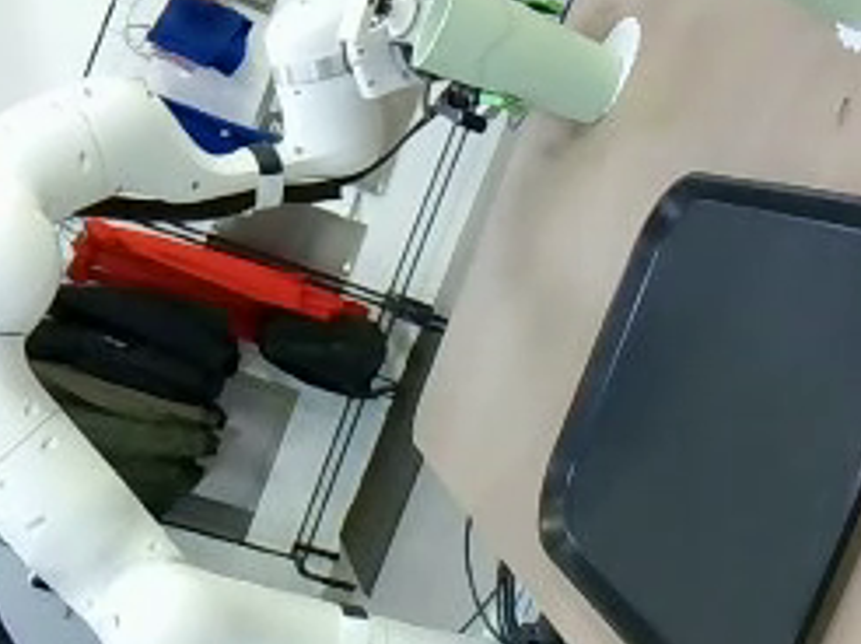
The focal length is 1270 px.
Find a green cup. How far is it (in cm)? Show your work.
Location: (481, 40)
Endpoints: (509, 95), (533, 11)
Span in the image = √((533 − 509)² + (95 − 11)²) = 87 px
Actual span ≈ 7.4 cm
Depth = focal length × actual span / span in the image = 1270 × 7.4 / 87 = 108.0 cm
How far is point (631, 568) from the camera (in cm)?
73.4
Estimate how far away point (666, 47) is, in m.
0.942
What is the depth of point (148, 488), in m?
4.123
